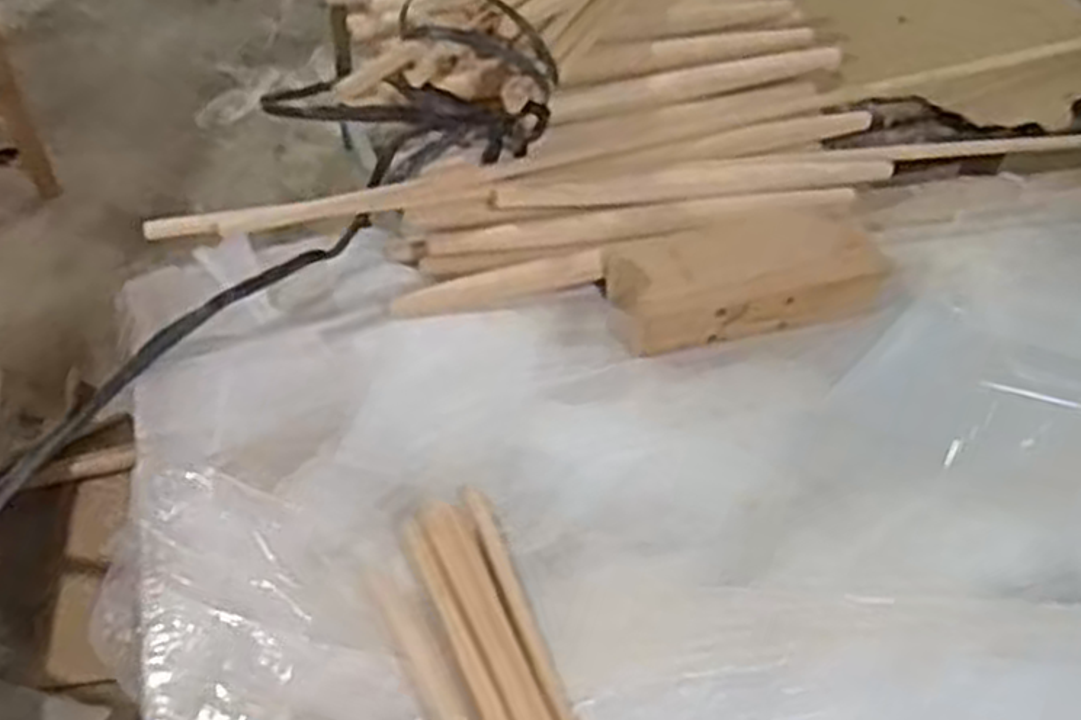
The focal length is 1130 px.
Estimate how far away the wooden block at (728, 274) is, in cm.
89.9
